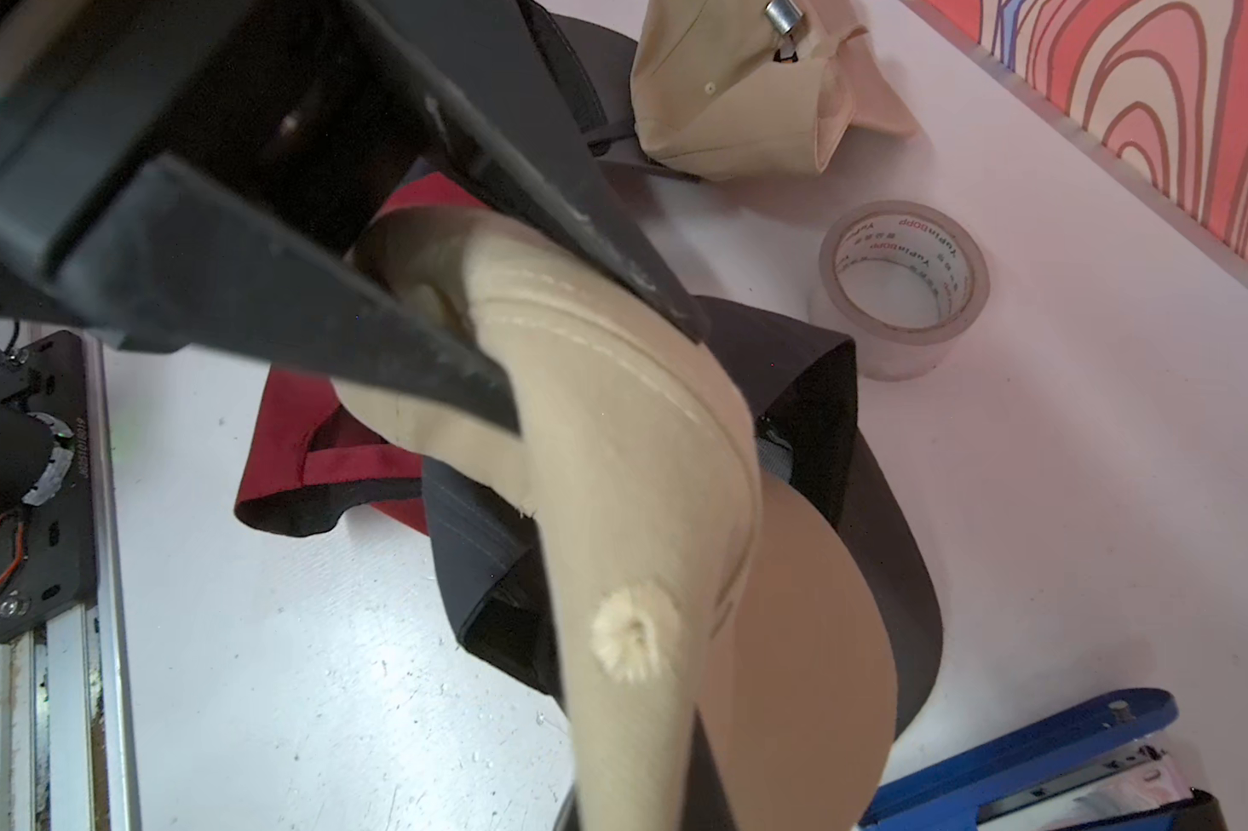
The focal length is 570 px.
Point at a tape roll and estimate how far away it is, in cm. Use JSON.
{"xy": [900, 293], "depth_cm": 39.4}
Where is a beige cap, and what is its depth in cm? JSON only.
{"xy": [736, 112], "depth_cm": 35.8}
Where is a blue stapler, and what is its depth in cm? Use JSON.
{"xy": [951, 818], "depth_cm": 25.0}
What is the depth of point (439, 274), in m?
0.095
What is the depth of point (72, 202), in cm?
7.0
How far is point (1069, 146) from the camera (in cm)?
43.5
